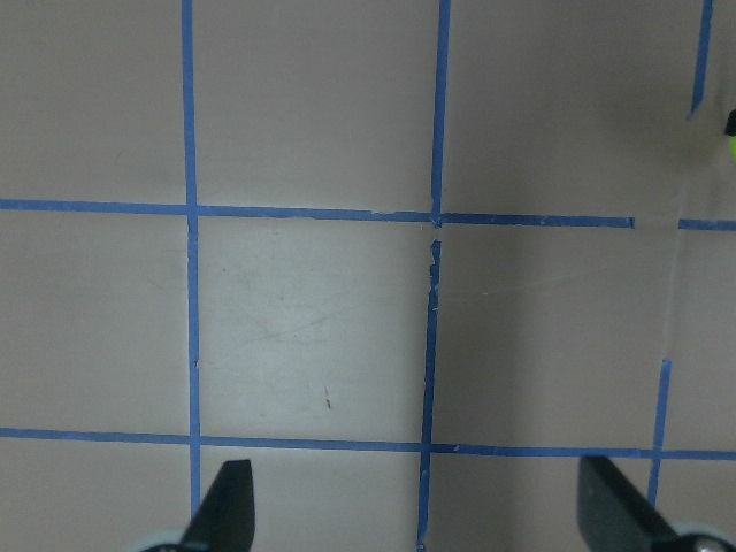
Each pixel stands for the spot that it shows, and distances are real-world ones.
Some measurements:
### How far is the spot at pixel (x=710, y=485) located from the spot at pixel (x=148, y=430)?
Straight line: 59.0 centimeters.

### What is the depth value of the spot at pixel (x=291, y=156)?
It's 51.3 centimeters away.

### What depth does the camera see the spot at pixel (x=444, y=101) at?
Approximately 50.4 centimeters.

### Work out how far the spot at pixel (x=148, y=430) is from the camera's viewpoint.
Its depth is about 55.5 centimeters.

### Not the pixel distance, the real one: how far is the spot at pixel (x=674, y=414) from the spot at pixel (x=444, y=101)?
Best guess: 39.3 centimeters.

### depth of the spot at pixel (x=674, y=414)
Estimated at 54.6 centimeters.

### Checking: how far is the spot at pixel (x=375, y=293) from my camera right now?
Depth: 53.1 centimeters.

